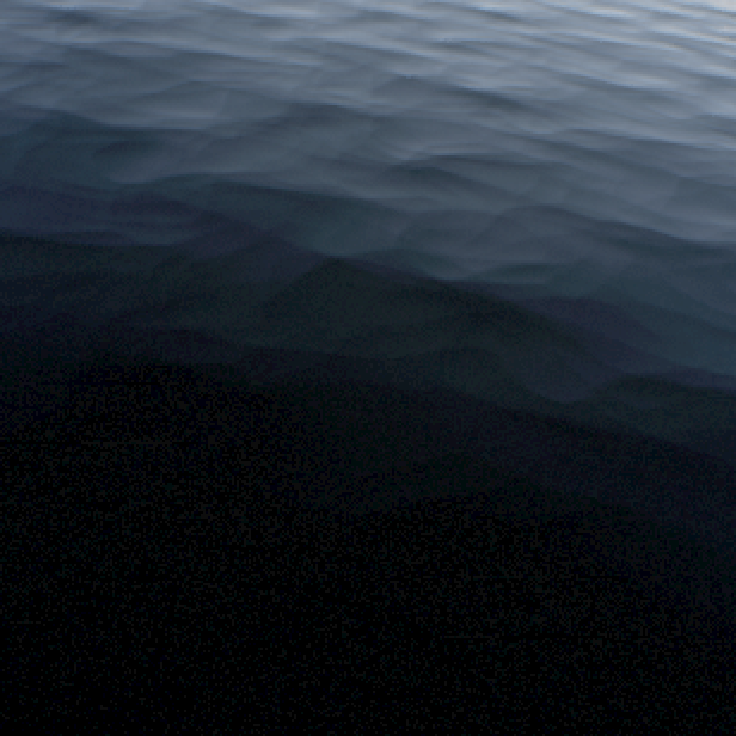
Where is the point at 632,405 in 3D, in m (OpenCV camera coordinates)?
(6.07, 0.99, 18.02)

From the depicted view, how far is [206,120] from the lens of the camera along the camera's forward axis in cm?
2968

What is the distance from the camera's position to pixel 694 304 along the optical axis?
2310 centimetres

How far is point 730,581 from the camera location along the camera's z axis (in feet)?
44.6

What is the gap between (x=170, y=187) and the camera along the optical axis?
24218mm

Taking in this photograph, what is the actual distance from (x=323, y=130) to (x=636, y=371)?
54.8 ft

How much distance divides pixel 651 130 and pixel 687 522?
2747 cm

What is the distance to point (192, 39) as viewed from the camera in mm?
38634

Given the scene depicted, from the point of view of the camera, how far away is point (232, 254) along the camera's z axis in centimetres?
2123

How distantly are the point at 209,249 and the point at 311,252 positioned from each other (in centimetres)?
281

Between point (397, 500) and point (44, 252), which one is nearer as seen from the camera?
point (397, 500)

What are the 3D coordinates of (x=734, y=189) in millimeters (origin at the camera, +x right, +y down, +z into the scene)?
(14405, -6655, 32489)

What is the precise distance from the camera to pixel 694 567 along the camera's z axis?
45.1 ft

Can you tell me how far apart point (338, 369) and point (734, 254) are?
16251 millimetres

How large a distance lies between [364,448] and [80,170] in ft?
47.8

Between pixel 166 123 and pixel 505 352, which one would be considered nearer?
pixel 505 352

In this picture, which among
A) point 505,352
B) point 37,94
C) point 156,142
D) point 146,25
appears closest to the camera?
point 505,352

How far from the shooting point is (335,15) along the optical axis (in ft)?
156

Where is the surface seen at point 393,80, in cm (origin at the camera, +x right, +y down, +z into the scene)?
(105, -1273, 3808)

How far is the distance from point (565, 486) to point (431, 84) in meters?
27.7

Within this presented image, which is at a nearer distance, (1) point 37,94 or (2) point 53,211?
(2) point 53,211

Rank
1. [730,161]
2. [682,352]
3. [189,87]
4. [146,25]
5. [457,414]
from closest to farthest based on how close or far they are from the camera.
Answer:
1. [457,414]
2. [682,352]
3. [189,87]
4. [730,161]
5. [146,25]

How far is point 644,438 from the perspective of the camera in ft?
55.7
